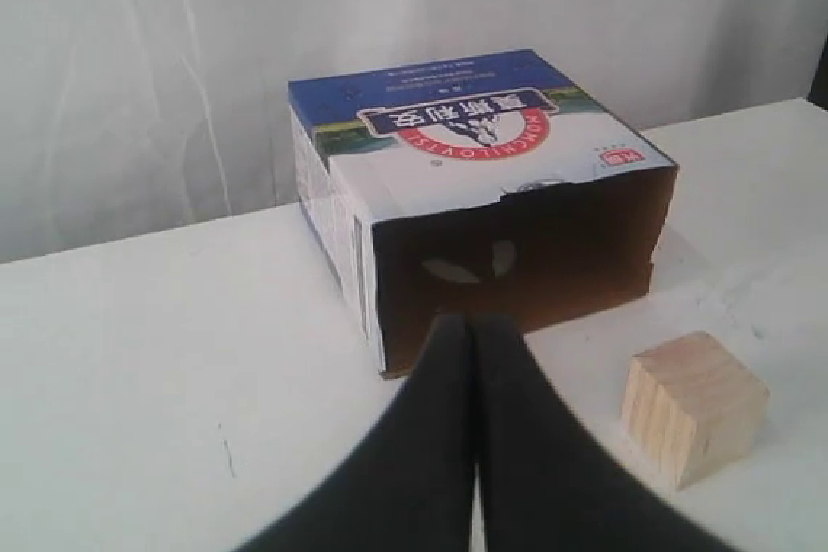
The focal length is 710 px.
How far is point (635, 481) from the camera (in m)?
0.070
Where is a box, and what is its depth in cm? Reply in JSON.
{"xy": [469, 185], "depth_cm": 48.3}
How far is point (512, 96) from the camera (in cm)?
60.8
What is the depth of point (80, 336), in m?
0.536
